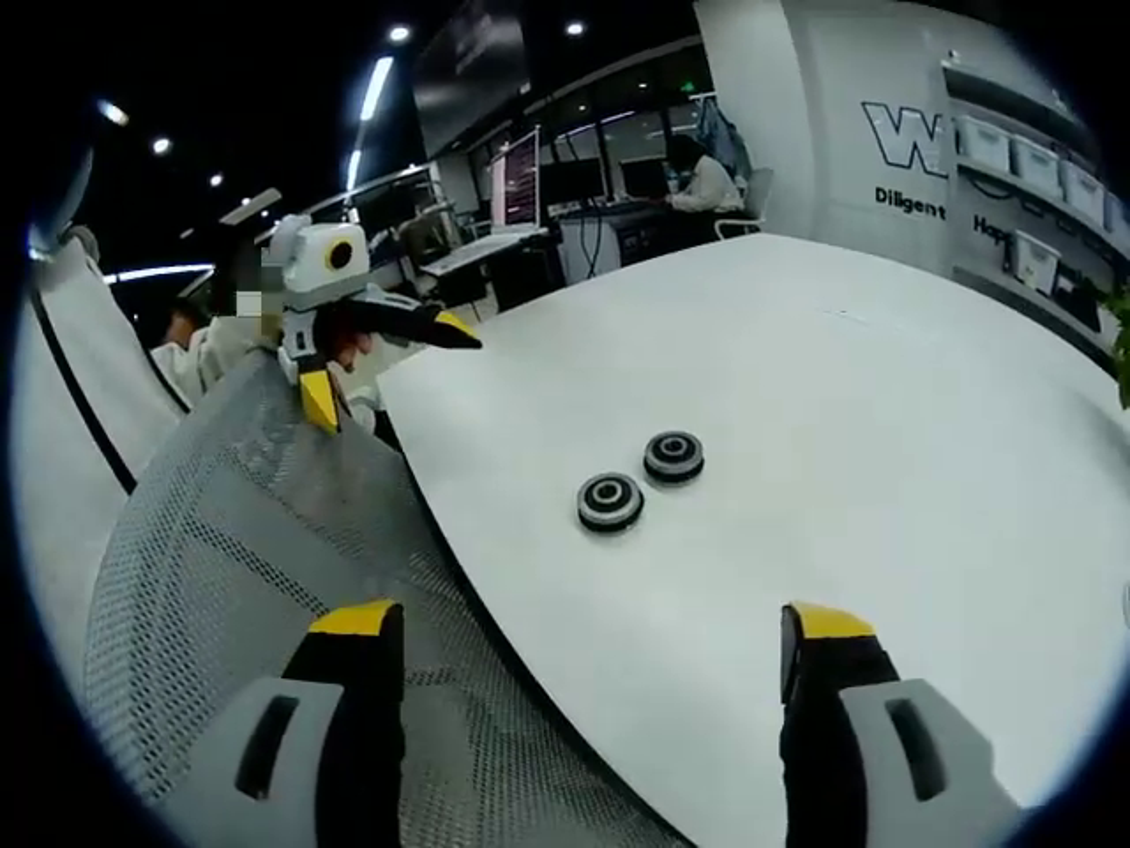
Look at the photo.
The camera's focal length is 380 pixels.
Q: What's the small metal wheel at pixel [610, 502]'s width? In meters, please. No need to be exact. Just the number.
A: 0.04
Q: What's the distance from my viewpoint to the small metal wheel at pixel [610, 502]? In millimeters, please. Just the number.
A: 232
